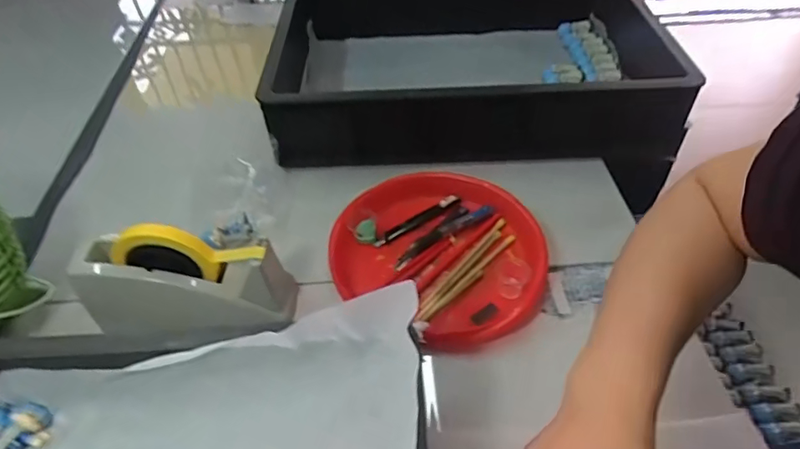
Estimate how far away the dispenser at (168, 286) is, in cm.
55.3
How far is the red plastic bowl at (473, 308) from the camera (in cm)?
62.2
